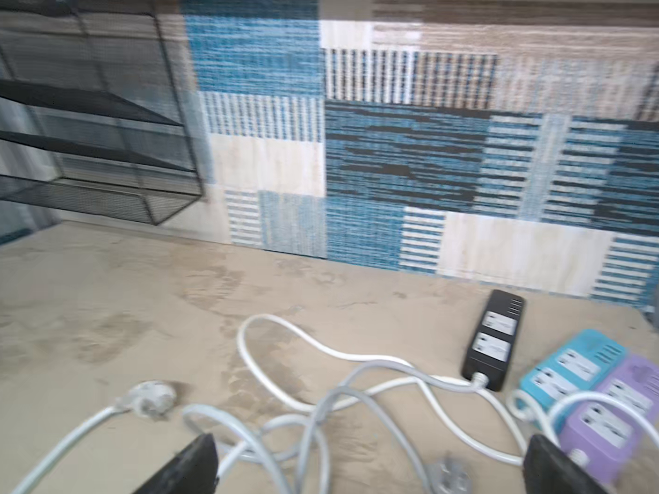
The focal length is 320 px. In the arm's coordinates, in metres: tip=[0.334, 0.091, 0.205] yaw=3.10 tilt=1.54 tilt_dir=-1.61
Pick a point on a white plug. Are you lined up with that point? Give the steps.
White plug: at (148, 395)
Going straight down, the gripper lands: below the image
Offset right in the image ≈ -0.215 m
Offset up in the image ≈ 0.155 m
Image right, in the arm's axes = (cos(yaw), sin(yaw)) = (cos(3.10), sin(3.10)) = (-0.999, 0.042)
Image up, in the arm's axes = (-sin(yaw), cos(yaw)) = (-0.042, -0.999)
Move = offset right · image right + offset up · image up = -0.215 · (-0.999, 0.042) + 0.155 · (-0.042, -0.999) = (0.208, -0.164) m
Target = tip + move = (0.334, 0.091) + (0.208, -0.164) = (0.542, -0.073) m
Distance to move = √(0.208² + (-0.164)²) = 0.265 m
Lined up (within 0.02 m)? 0.265 ≥ 0.02, so no
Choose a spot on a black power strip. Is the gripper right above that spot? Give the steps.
Black power strip: at (497, 340)
Going straight down, the gripper lands: below the image
Offset right in the image ≈ 0.151 m
Offset up in the image ≈ 0.243 m
Image right, in the arm's axes = (cos(yaw), sin(yaw)) = (cos(3.10), sin(3.10)) = (-0.999, 0.042)
Image up, in the arm's axes = (-sin(yaw), cos(yaw)) = (-0.042, -0.999)
Move = offset right · image right + offset up · image up = 0.151 · (-0.999, 0.042) + 0.243 · (-0.042, -0.999) = (-0.161, -0.236) m
Target = tip + move = (0.334, 0.091) + (-0.161, -0.236) = (0.173, -0.145) m
Distance to move = √((-0.161)² + (-0.236)²) = 0.286 m
Lined up (within 0.02 m)? 0.286 ≥ 0.02, so no
